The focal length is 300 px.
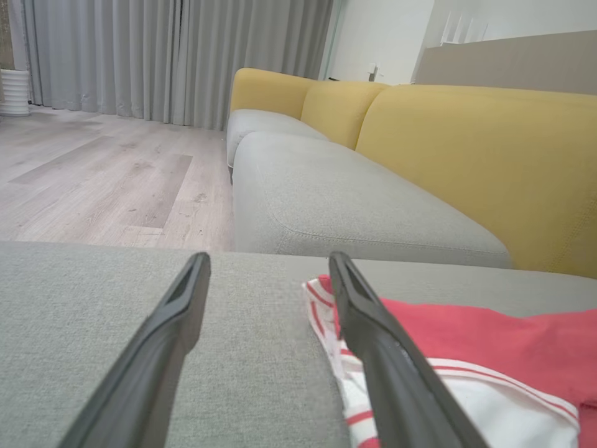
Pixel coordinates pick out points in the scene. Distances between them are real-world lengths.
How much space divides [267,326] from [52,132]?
263.0 centimetres

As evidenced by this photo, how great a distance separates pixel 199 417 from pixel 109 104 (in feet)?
12.237

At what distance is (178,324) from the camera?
70 millimetres

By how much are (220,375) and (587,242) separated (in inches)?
30.66

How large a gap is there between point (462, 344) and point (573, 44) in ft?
3.921

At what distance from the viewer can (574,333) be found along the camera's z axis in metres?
0.296

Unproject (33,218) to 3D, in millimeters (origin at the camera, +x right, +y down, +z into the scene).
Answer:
(-939, -24, 971)

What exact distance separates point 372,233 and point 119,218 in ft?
3.210

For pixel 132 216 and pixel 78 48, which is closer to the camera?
pixel 132 216

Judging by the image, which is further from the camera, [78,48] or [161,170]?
[78,48]

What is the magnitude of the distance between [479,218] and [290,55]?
3.080 m

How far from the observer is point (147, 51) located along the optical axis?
2.943 metres

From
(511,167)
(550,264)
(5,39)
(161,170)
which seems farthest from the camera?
(5,39)

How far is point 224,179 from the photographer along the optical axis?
1.811 m

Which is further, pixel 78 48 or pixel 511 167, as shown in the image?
pixel 78 48

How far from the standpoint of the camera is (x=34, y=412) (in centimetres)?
14.0

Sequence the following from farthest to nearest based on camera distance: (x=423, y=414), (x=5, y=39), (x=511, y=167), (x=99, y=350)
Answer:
(x=5, y=39) > (x=511, y=167) > (x=99, y=350) > (x=423, y=414)

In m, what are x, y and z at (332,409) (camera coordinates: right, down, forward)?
(0.021, 0.114, 0.185)

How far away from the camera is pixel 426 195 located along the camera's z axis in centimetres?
88.2

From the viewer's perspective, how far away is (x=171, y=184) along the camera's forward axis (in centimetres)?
155.0

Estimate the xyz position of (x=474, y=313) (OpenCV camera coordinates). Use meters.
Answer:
(0.160, 0.082, 0.287)

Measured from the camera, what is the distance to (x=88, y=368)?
171mm

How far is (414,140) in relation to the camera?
3.818ft
